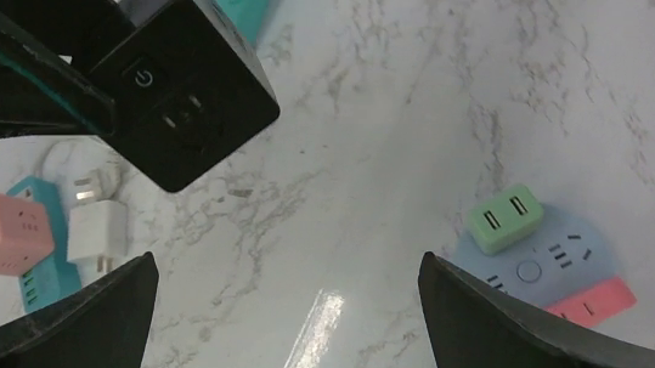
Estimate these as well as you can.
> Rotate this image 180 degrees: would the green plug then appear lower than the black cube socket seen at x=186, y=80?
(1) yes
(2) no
(2) no
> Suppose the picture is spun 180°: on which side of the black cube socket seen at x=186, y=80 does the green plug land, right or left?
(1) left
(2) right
(1) left
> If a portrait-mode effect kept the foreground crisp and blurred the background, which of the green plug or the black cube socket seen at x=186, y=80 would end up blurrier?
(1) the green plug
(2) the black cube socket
(1) the green plug
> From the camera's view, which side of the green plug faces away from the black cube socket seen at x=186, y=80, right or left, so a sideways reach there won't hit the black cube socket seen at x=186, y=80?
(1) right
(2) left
(1) right
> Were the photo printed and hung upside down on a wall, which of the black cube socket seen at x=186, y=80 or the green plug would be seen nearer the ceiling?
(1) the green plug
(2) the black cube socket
(1) the green plug
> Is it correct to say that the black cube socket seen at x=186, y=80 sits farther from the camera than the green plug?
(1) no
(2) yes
(1) no
